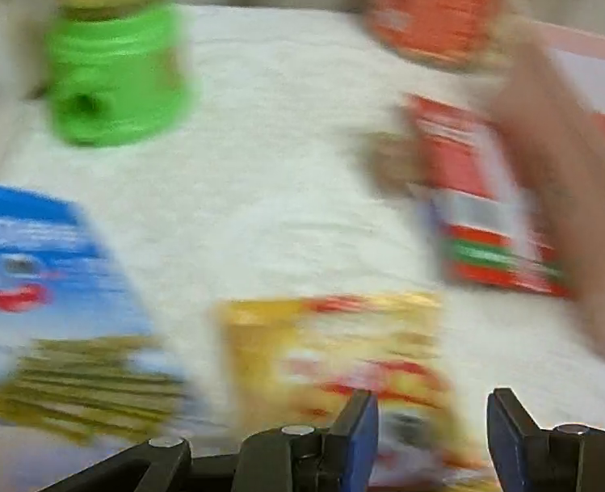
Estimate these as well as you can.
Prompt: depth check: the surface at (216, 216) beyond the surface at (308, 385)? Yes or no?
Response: Yes.

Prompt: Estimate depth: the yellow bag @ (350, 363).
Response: Approx. 20.3 centimetres.

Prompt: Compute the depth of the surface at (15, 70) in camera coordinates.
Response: Approx. 28.9 centimetres.

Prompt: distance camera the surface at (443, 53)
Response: Approx. 39.5 centimetres.

